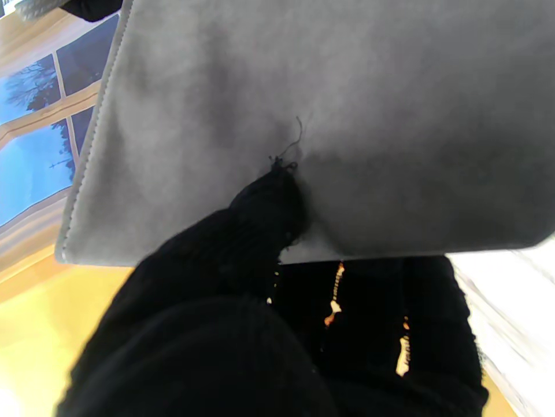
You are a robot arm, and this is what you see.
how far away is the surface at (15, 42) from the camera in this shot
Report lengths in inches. 33.9 inches, roughly.
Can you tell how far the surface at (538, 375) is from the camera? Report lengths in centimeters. About 35.4 centimeters.
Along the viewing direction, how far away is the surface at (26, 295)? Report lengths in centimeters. The camera is 53.6 centimeters from the surface at (26, 295).
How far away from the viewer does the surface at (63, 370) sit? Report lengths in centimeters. Close to 47.0 centimeters.
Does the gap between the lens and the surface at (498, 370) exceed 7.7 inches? Yes
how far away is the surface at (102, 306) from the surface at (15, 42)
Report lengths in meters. Best guess: 0.878 meters.
